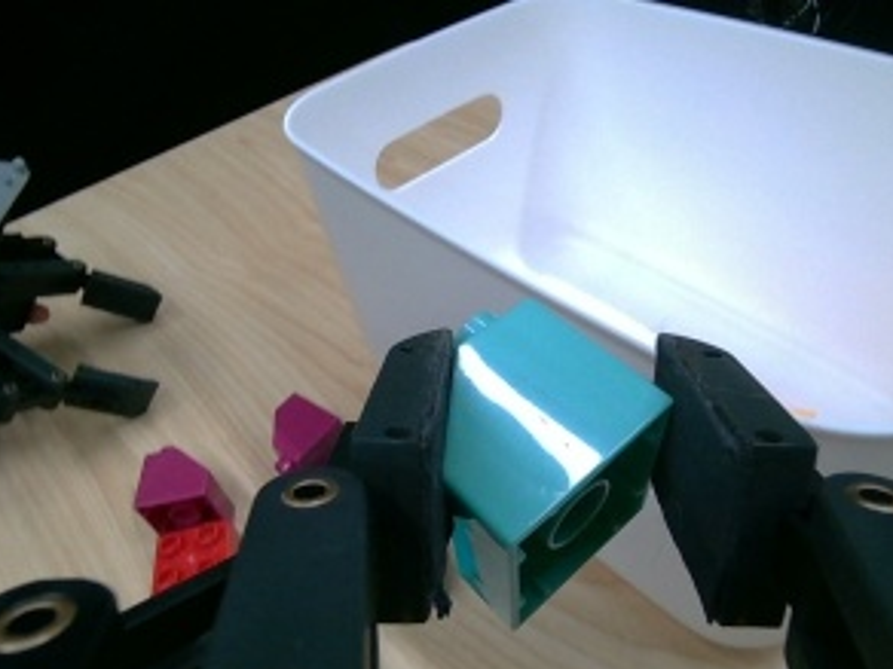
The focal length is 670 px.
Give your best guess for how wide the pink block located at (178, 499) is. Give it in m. 0.034 m
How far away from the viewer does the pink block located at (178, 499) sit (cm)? 28.3 cm
